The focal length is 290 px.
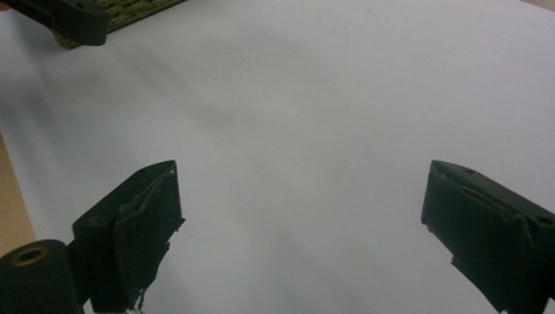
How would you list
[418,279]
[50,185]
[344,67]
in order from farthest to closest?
1. [344,67]
2. [50,185]
3. [418,279]

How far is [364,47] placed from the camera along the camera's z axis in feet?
0.936

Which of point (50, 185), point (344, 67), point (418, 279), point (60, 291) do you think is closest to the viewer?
point (60, 291)

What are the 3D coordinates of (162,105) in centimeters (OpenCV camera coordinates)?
(-10.2, -4.6, 25.4)

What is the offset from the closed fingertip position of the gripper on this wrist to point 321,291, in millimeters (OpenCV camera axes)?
(17, 71, 50)

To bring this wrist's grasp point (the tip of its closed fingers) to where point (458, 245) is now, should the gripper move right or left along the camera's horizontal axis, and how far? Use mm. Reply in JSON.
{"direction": "right", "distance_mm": 40}

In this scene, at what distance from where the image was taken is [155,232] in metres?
0.076

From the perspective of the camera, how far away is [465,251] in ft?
0.244

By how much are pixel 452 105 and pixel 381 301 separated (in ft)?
0.561

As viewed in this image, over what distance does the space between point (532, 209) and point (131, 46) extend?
1.150ft

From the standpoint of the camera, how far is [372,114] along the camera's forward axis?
236mm

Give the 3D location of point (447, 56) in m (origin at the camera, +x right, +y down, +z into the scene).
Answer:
(0.163, -0.096, 0.271)

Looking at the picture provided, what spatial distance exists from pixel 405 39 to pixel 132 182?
0.300 metres

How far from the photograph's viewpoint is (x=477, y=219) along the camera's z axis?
7.0 cm

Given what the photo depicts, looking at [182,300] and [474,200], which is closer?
[474,200]

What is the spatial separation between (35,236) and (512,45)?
17.04 inches

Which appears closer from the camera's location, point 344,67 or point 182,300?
point 182,300

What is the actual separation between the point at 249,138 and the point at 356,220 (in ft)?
0.335

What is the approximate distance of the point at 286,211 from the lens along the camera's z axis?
0.624 ft

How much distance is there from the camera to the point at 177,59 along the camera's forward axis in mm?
289

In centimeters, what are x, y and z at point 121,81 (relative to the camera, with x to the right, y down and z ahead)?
(-15.1, -7.3, 27.5)

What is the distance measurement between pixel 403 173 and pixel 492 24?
222 millimetres

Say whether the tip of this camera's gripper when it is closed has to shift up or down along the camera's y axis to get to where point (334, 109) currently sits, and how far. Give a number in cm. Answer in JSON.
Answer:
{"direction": "up", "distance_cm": 4.7}

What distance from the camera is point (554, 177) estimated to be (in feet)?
0.643

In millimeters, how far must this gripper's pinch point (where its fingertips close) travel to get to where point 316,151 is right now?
106

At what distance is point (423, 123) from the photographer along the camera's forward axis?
0.228 metres
